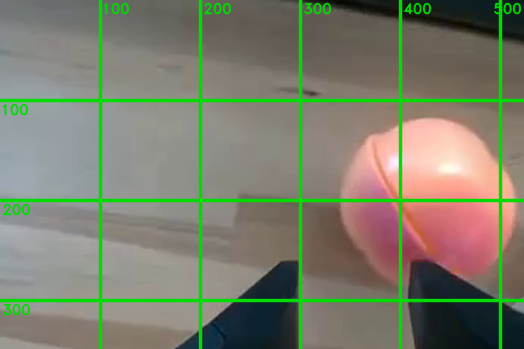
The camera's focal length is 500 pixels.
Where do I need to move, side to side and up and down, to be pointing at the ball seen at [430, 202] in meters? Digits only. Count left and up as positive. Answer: [-0.023, 0.005]
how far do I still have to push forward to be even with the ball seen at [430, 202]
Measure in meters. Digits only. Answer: 0.035
